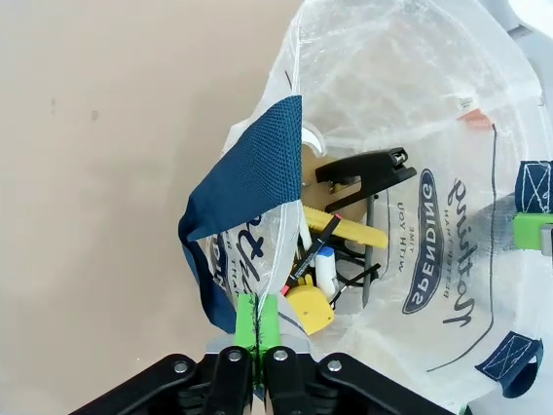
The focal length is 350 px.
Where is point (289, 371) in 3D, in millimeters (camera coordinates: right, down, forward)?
(4, 48, 95)

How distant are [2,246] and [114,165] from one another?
182 mm

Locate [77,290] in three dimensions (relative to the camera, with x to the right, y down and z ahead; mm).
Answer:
(-236, 99, 364)

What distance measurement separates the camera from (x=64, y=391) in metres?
0.359

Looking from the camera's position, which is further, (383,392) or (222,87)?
(222,87)

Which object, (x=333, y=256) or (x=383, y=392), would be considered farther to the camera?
(x=333, y=256)

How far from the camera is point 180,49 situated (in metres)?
0.388

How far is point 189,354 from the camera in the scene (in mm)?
400

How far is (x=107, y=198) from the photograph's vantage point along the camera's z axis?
1.222 ft

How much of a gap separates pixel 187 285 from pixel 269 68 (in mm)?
282

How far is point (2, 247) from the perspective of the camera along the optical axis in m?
0.337

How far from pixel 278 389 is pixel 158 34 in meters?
0.419

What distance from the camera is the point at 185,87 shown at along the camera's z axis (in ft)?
1.286

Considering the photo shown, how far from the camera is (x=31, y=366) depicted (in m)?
0.347

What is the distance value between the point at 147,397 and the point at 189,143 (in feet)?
1.120

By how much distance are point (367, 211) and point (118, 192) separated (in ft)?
0.967

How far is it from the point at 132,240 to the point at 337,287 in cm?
24.4

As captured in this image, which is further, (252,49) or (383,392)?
(252,49)

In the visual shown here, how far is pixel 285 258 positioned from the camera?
14.2 cm

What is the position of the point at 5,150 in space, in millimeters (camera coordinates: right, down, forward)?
(-329, -70, 335)

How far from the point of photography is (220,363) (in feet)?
0.321
